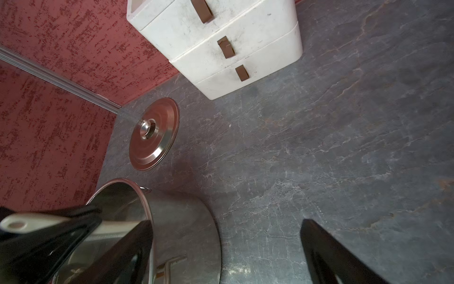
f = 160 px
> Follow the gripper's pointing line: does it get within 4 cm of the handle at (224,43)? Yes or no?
no
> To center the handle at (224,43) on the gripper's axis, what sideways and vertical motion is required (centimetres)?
0.2 left, then 10.4 up
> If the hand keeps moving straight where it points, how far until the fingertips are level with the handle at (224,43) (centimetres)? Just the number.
29.8
